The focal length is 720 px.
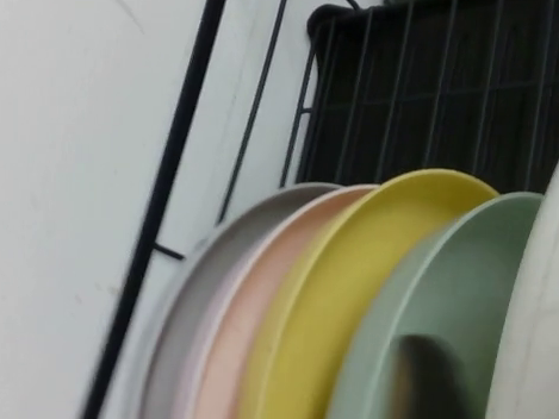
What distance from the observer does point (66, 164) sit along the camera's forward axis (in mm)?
353

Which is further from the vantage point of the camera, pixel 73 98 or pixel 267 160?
pixel 267 160

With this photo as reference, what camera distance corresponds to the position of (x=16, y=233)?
336 millimetres

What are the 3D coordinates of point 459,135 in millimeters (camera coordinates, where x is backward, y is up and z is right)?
(-431, 44, 105)

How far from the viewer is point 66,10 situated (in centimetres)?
34.2

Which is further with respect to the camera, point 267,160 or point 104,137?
point 267,160

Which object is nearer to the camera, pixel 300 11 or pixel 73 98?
pixel 73 98

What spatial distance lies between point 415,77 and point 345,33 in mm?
61

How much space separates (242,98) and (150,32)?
3.13 inches

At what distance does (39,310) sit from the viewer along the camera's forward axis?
350 mm

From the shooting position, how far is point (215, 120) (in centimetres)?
42.2

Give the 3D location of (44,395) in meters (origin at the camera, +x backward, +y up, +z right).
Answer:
(-0.356, -0.093, -0.117)

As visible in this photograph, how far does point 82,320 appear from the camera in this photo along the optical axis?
0.365 metres

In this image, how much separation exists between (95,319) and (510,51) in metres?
0.284

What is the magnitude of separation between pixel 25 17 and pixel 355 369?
0.222m

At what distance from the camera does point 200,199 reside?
41.9 centimetres

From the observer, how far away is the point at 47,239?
0.349 metres
